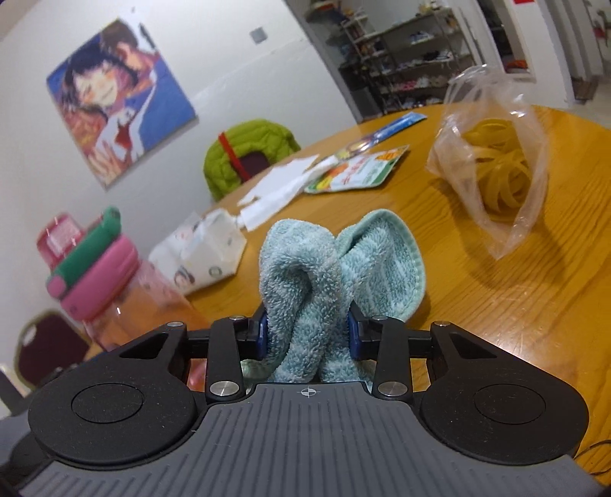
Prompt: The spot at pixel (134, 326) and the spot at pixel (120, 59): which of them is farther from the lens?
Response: Seen from the camera, of the spot at pixel (134, 326) and the spot at pixel (120, 59) the further one is the spot at pixel (120, 59).

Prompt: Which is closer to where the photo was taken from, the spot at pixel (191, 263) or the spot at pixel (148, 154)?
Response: Of the spot at pixel (191, 263) and the spot at pixel (148, 154), the one in front from the camera's view is the spot at pixel (191, 263).

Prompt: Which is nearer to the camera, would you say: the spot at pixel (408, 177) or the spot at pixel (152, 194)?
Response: When the spot at pixel (408, 177) and the spot at pixel (152, 194) are compared by distance to the camera, the closer is the spot at pixel (408, 177).

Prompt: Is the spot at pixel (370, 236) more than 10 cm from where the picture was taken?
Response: yep

